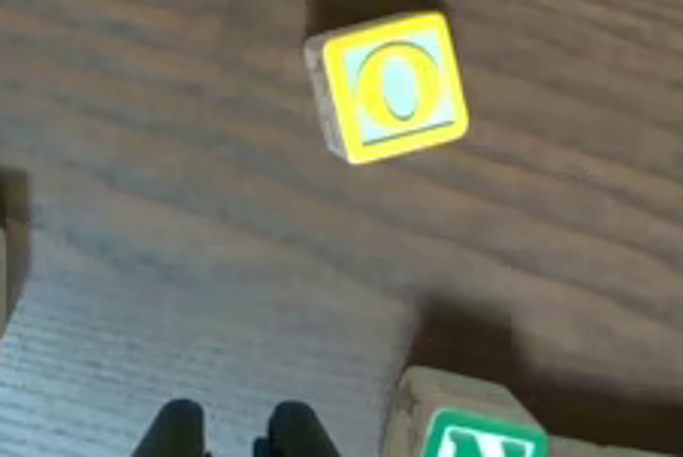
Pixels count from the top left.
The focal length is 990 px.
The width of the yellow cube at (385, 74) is 33 millimeters.
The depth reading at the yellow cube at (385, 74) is 226 millimeters.
